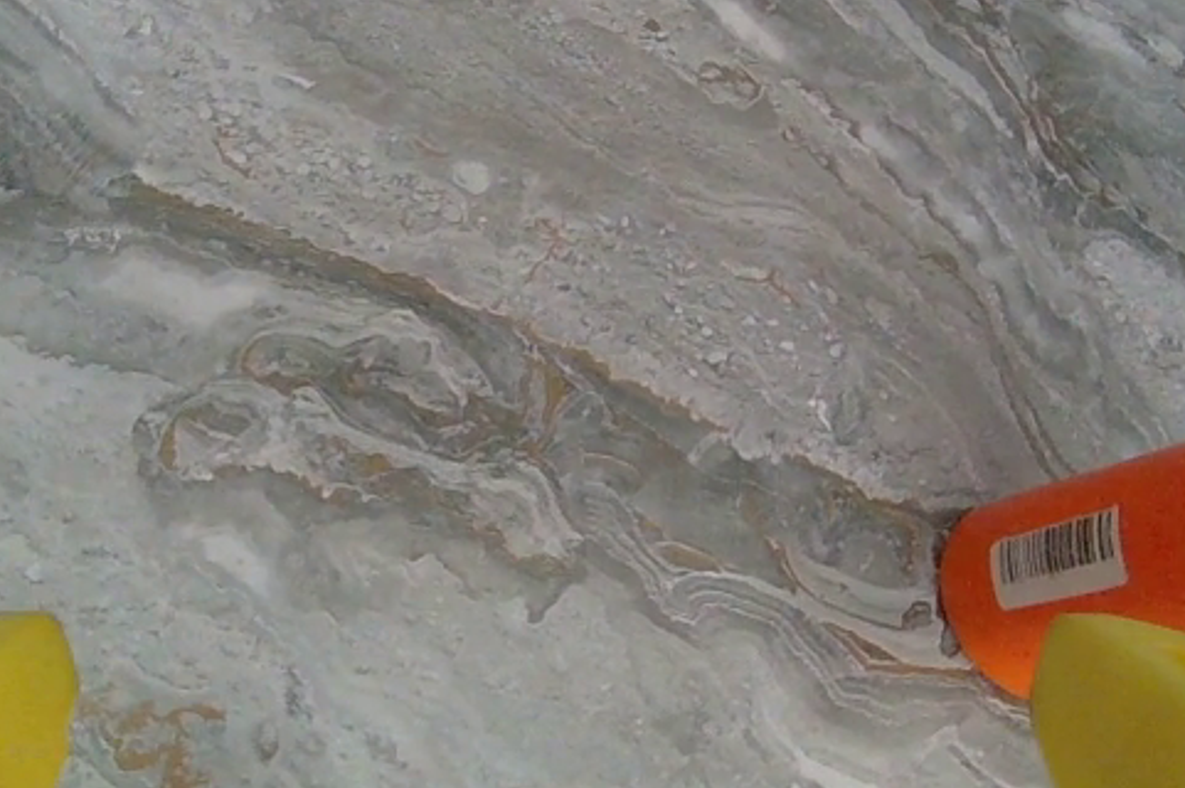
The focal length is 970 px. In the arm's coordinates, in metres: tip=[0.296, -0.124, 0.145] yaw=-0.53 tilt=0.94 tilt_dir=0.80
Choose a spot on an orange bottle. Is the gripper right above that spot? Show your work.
Orange bottle: pixel (1144, 540)
Where the gripper would land: (368, 727)
Offset right in the image ~ 0.146 m
Offset up in the image ~ 0.033 m
Image right, in the arm's axes = (cos(yaw), sin(yaw)) = (cos(-0.53), sin(-0.53)) = (0.863, -0.506)
Image up, in the arm's axes = (-sin(yaw), cos(yaw)) = (0.506, 0.863)
Move = offset right * image right + offset up * image up = 0.146 * (0.863, -0.506) + 0.033 * (0.506, 0.863) = (0.143, -0.045) m
Target = tip + move = (0.296, -0.124) + (0.143, -0.045) = (0.439, -0.169) m
Distance to move = sqrt(0.143**2 + (-0.045)**2) = 0.150 m
Lined up (within 0.02 m)? 0.150 >= 0.02, so no
